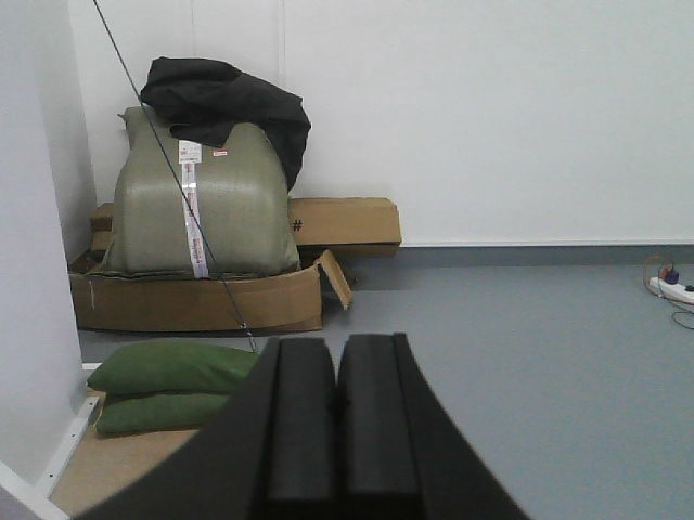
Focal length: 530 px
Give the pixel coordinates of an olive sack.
[201, 199]
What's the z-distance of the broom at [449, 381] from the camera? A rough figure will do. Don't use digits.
Not in this picture.
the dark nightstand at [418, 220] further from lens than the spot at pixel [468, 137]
Dark nightstand not visible.
